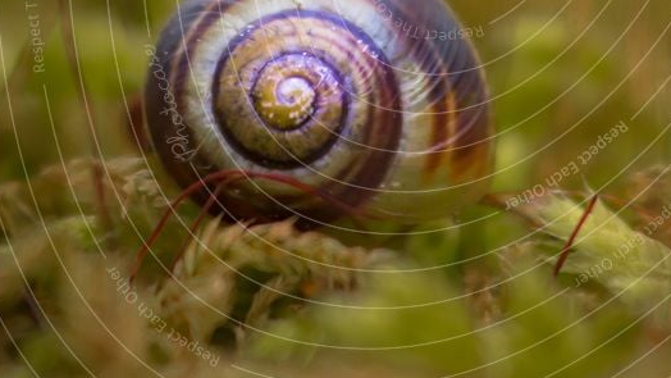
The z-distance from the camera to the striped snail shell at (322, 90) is 4in.
